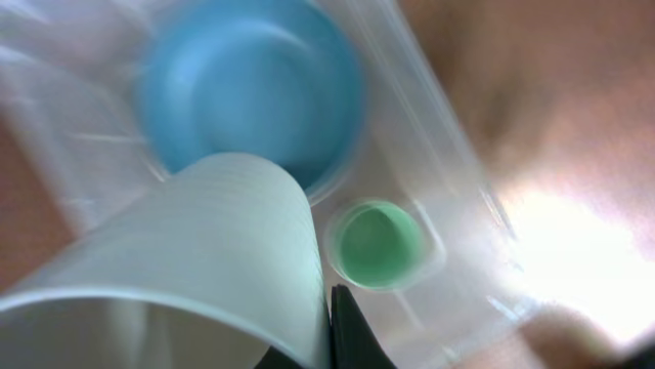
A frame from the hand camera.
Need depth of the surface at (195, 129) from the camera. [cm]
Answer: Somewhere near 34.3 centimetres.
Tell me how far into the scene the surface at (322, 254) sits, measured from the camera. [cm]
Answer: I'd say 38.0 centimetres.
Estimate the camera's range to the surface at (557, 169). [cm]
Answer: Roughly 40.1 centimetres.
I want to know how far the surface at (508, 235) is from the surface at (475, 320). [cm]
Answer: Close to 10.8 centimetres.
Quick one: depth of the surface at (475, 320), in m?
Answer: Close to 0.390 metres.
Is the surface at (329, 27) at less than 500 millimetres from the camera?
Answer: Yes
